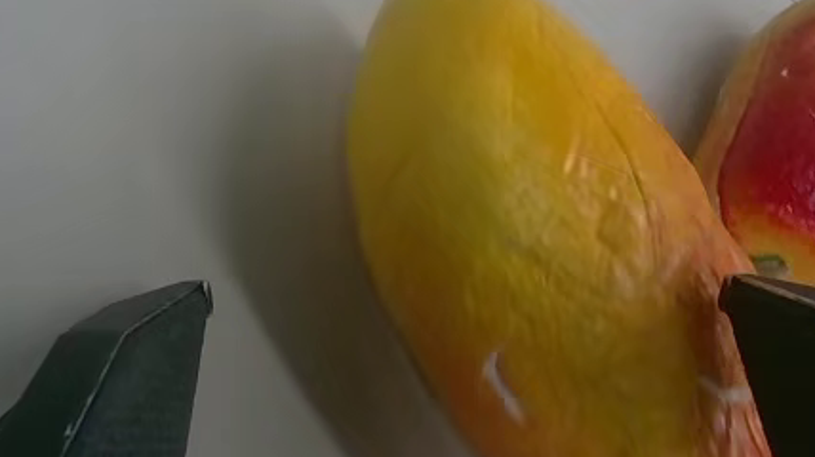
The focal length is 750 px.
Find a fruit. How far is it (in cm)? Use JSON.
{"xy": [574, 284], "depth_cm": 8.9}
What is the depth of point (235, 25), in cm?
12.6
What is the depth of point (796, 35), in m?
0.182
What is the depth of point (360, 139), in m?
0.103
